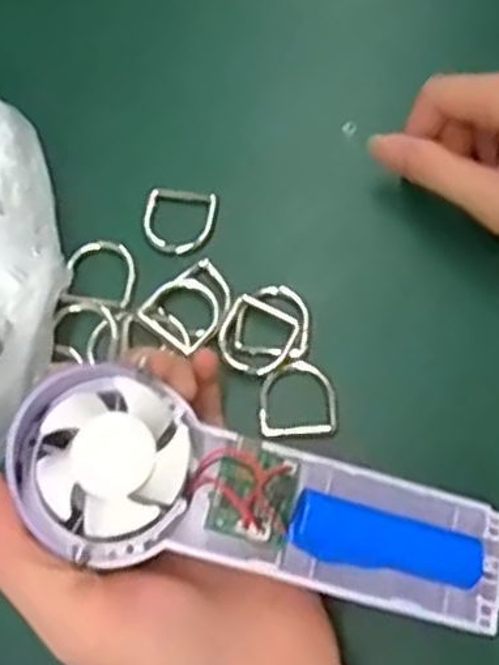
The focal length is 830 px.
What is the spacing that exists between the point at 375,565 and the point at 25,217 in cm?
19.2

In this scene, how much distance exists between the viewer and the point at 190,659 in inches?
11.04

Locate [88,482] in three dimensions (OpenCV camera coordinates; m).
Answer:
(-0.050, 0.045, 0.274)

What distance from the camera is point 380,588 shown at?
298mm

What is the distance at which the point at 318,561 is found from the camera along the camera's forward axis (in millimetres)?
296

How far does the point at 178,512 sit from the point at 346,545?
5.8 cm

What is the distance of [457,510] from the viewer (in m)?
0.310

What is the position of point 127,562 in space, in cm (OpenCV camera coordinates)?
(-3.8, 7.2, 28.3)

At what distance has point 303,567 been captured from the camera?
295mm

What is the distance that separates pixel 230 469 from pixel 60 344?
0.116 metres

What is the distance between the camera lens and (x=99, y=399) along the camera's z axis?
0.970 ft

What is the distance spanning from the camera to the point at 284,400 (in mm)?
362

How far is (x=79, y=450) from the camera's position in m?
0.275

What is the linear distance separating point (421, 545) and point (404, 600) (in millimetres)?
19

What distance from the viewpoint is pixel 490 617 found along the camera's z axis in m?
0.301

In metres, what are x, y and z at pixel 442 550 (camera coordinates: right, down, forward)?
(0.067, 0.074, 0.299)
